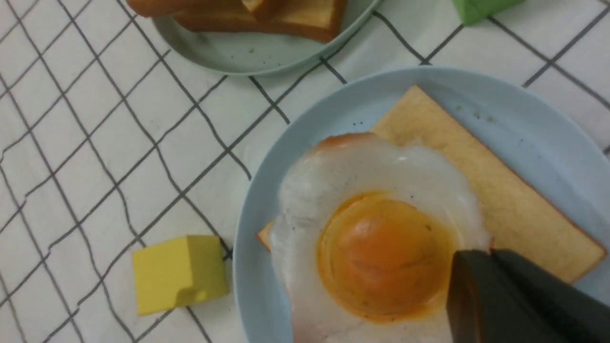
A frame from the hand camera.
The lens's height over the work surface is 241mm.
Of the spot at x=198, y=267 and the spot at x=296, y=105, the spot at x=296, y=105 is lower.
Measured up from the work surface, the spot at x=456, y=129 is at 19mm.
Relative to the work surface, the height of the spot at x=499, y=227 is 20mm.
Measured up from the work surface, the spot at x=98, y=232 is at 0mm.
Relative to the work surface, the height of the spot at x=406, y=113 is 20mm.
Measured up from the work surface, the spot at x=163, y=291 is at 35mm.
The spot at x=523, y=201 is 20mm above the work surface.
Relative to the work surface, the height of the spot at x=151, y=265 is 35mm.
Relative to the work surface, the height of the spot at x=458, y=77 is 17mm.
